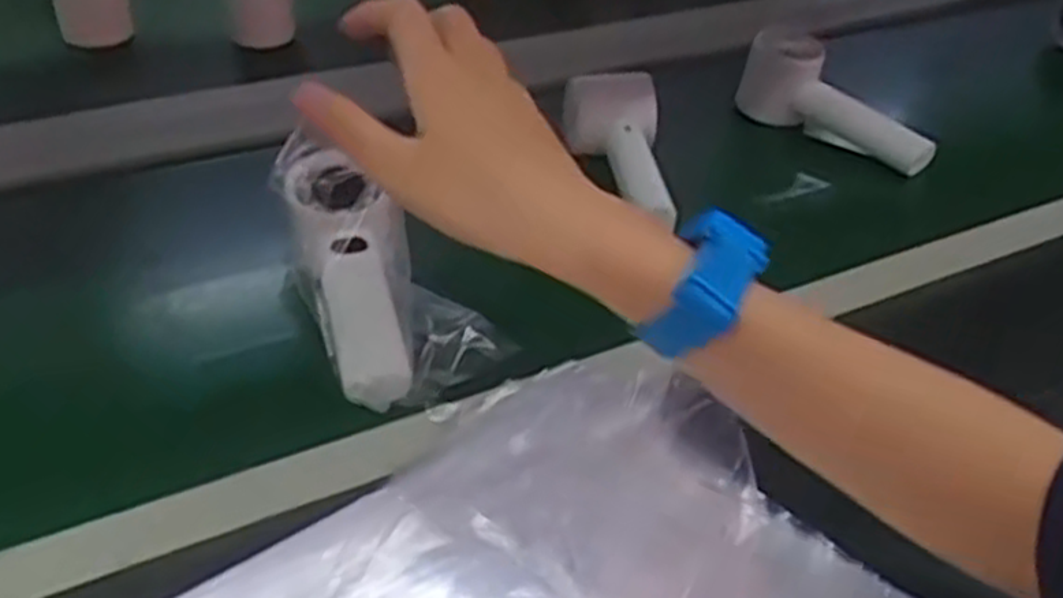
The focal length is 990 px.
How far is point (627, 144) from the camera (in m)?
0.637
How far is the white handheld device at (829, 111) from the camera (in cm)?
75.8
